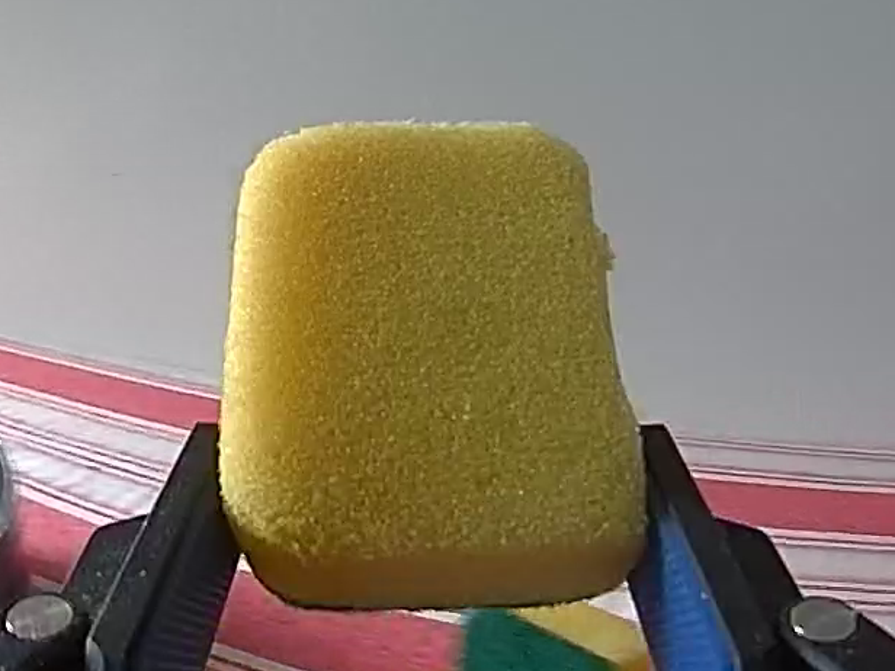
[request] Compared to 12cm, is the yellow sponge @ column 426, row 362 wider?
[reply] no
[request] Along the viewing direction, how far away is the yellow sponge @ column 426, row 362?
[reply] The camera is 0.107m from the yellow sponge @ column 426, row 362.
